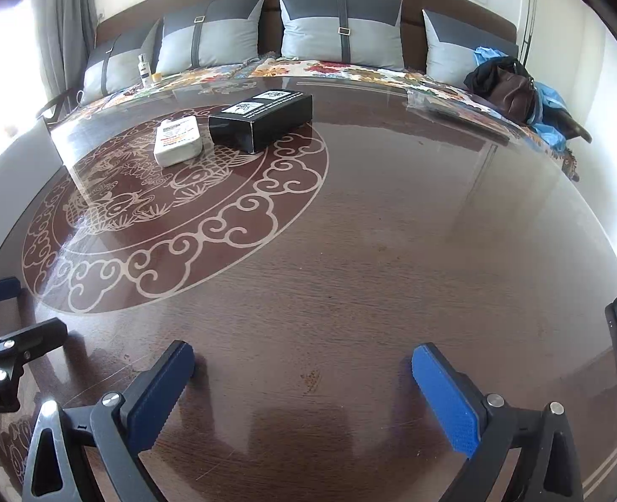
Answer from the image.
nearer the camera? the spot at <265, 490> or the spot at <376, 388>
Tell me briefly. The spot at <265, 490> is in front.
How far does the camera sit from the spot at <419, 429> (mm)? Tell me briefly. About 88 mm.
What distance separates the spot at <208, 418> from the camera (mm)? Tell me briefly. Maybe 90 mm.
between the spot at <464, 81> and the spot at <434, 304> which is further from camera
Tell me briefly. The spot at <464, 81> is farther.
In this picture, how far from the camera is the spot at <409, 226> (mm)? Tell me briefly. I'd say 167 mm.
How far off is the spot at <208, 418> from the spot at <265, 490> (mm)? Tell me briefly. It's about 41 mm.
